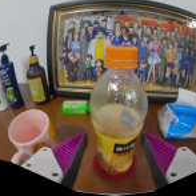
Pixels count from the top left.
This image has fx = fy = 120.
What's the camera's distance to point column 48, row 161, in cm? about 8 cm
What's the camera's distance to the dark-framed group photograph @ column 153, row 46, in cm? about 32 cm
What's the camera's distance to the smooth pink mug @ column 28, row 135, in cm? about 21 cm
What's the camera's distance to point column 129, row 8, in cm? about 28 cm
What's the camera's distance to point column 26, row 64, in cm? about 52 cm
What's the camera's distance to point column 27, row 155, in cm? about 15 cm
